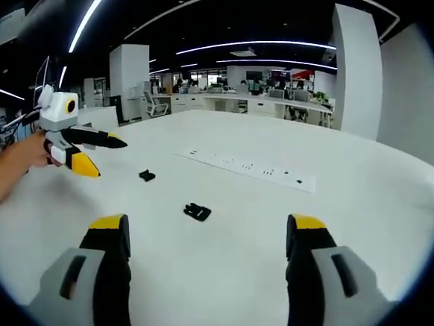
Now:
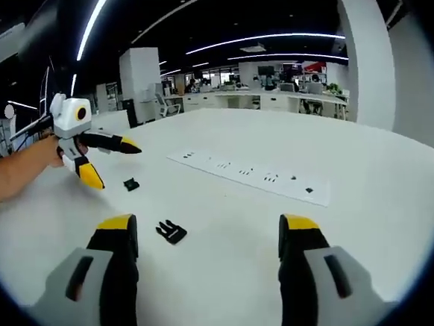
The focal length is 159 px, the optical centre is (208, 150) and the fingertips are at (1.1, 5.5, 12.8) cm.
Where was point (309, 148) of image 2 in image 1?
[297, 151]
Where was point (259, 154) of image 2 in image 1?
[256, 153]
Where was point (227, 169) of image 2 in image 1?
[231, 164]
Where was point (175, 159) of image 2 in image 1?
[182, 154]
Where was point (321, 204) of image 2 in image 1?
[308, 191]
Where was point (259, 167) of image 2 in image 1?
[258, 163]
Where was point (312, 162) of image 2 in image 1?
[301, 161]
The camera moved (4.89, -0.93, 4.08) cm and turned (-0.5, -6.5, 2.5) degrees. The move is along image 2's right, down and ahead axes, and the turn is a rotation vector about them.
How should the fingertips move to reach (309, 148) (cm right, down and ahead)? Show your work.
In image 1: (297, 151)
Lens distortion: too large to triangulate
Depth ~ 29.1 cm
Right of the camera ~ 21.7 cm
Down from the camera ~ -0.4 cm
Offset = (right, down, depth) - fingertips = (21.7, -0.4, 29.1) - (1.1, 5.5, 12.8) = (20.6, -5.9, 16.3) cm
Between the fingers? no
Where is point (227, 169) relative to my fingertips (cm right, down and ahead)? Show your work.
In image 1: (231, 164)
Lens distortion: small
Without the rotation = (231, 164) rotated by (0.5, 6.5, -2.5) degrees = (250, 161)
Parallax in x = 250 - 227 = 23 px
Pixels from centre = 250 - 208 = 42 px
Depth = (focal length * move right - pixels from centre * move ahead) / parallax = (159 * 4.89 - 42 * 4.08) / 23 = (777.51 - 171.36) / 23 = 606.15 / 23 = 26.4 cm
Right of the camera = (x - centre x) * depth / focal length = (227 - 208) * 26.4 / 159 = 3.2 cm
Down from the camera = (y - centre y) * depth / focal length = (169 - 150) * 26.4 / 159 = 3.2 cm
Offset = (right, down, depth) - fingertips = (3.2, 3.2, 26.4) - (1.1, 5.5, 12.8) = (2.1, -2.3, 13.6) cm
Between the fingers? no
